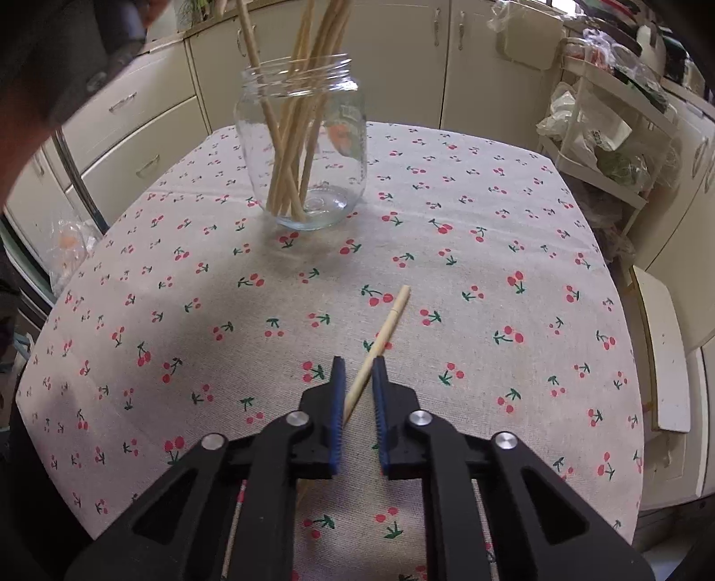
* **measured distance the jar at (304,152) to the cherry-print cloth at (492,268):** 0.14 m
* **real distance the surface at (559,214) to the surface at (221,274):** 0.29 m
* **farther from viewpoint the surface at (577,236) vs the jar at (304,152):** the surface at (577,236)
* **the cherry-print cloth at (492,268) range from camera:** 0.17 m
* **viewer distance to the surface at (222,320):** 0.15 m
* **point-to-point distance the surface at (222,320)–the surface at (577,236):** 0.29 m
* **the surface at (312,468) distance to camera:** 0.06 m
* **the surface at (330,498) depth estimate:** 0.09 m
